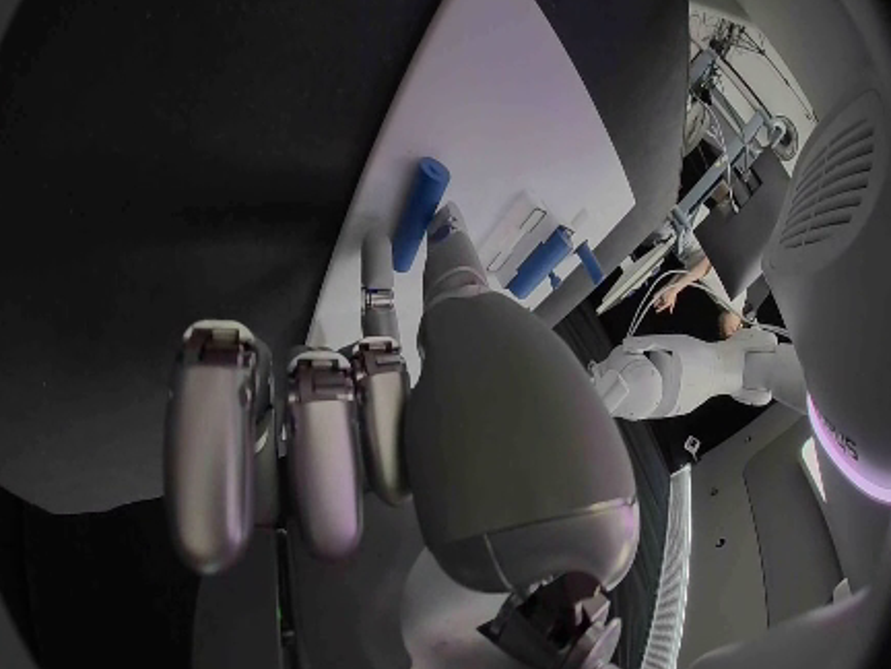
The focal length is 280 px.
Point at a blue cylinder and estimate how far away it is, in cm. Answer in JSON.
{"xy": [430, 184], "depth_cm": 11.1}
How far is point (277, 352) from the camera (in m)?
0.177
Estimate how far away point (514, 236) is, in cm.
19.3
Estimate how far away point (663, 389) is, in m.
0.349
